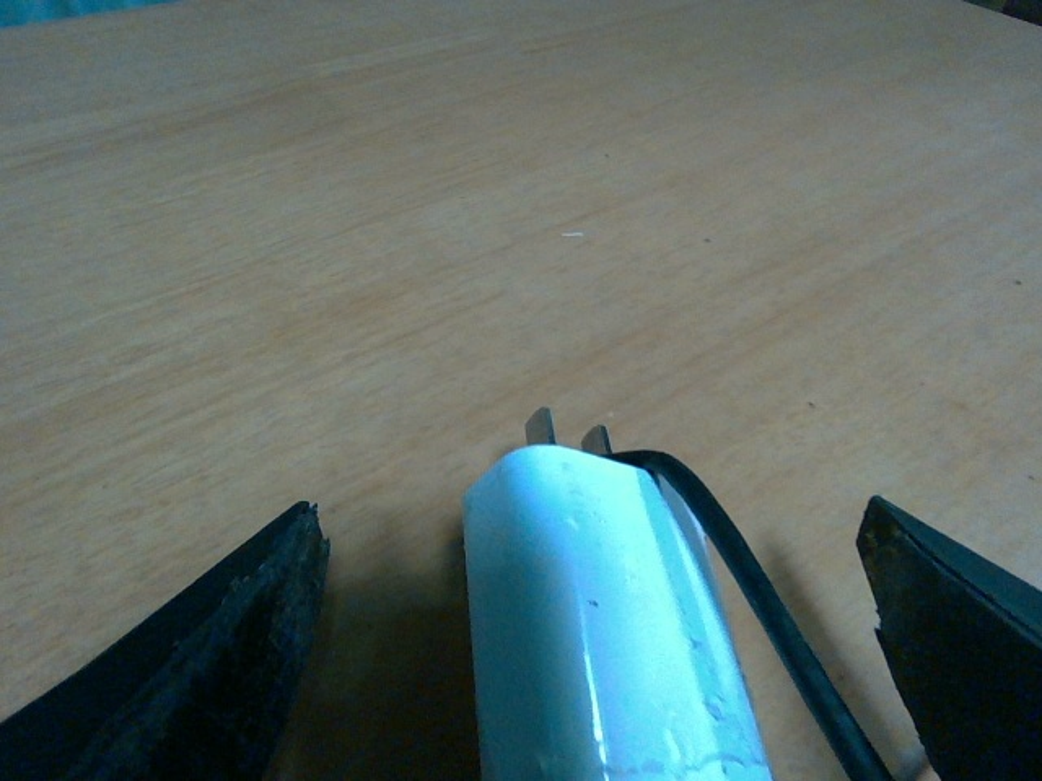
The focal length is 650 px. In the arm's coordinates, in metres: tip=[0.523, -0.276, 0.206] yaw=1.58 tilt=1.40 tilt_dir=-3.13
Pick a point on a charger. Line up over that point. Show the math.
Charger: at (595, 625)
Going straight down, the gripper lands at: (577, 536)
Offset right in the image ≈ 0.001 m
Offset up in the image ≈ -0.020 m
Image right, in the arm's axes = (cos(yaw), sin(yaw)) = (cos(1.58), sin(1.58)) = (-0.009, 1.000)
Image up, in the arm's axes = (-sin(yaw), cos(yaw)) = (-1.000, -0.009)
Move = offset right × image right + offset up × image up = 0.001 × (-0.009, 1.000) + (-0.020) × (-1.000, -0.009) = (0.020, 0.001) m
Goal = tip + move = (0.523, -0.276) + (0.020, 0.001) = (0.543, -0.275) m
Distance to move = √(0.020² + 0.001²) = 0.02002 m
Lined up already (within 0.02 m)? 0.02002 ≥ 0.02, so no
